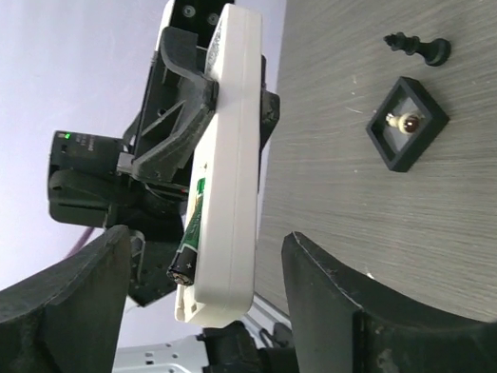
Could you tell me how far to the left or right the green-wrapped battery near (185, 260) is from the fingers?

Left by 0.7 cm.

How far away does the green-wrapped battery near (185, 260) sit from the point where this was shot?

14.0 cm.

